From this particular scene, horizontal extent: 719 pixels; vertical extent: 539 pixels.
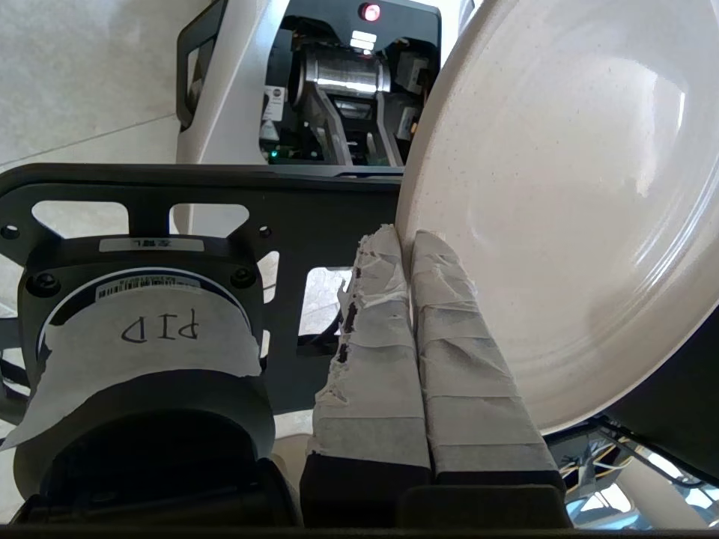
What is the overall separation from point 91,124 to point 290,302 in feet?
3.11

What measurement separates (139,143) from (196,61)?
32.0 centimetres

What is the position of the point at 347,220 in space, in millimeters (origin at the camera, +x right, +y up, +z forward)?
(-5, 24, 242)

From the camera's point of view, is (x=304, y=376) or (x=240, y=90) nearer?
(x=304, y=376)

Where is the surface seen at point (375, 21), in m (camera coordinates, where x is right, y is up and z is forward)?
(0.028, 0.416, 0.821)

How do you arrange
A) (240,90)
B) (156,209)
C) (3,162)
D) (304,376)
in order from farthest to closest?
(3,162) > (240,90) > (304,376) > (156,209)

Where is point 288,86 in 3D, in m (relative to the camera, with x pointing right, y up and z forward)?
(-0.129, 0.337, 0.902)

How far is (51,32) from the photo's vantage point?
0.89m

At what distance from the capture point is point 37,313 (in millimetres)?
185

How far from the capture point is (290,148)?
101.1cm

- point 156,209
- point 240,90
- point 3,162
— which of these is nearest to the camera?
point 156,209

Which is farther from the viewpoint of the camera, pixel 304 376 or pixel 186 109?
pixel 186 109

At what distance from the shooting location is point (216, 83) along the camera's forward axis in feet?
2.63

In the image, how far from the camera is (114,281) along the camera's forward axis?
18.4cm

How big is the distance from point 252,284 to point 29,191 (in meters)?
0.09

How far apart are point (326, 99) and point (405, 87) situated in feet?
0.63

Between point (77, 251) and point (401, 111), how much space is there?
2.823 feet

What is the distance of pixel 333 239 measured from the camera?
24.6 centimetres

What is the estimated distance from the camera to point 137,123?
1.02 m

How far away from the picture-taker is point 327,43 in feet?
2.83

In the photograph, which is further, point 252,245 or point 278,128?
point 278,128

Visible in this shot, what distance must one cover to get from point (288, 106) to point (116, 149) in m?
0.40

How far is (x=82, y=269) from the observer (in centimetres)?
18.6
